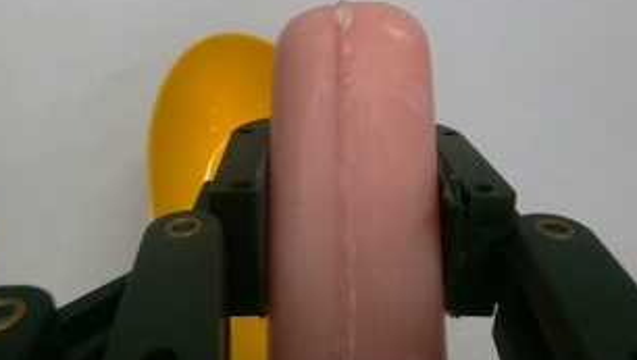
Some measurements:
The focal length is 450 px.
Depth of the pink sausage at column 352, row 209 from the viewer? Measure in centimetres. 6.9 centimetres from the camera.
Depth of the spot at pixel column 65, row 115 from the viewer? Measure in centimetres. 19.7 centimetres from the camera.
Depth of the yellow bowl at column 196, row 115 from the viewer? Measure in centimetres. 16.2 centimetres from the camera.
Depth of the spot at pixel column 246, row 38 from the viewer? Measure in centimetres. 16.0 centimetres from the camera.
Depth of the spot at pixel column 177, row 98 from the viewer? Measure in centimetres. 15.4 centimetres from the camera.
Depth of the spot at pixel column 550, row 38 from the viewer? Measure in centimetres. 24.4 centimetres from the camera.
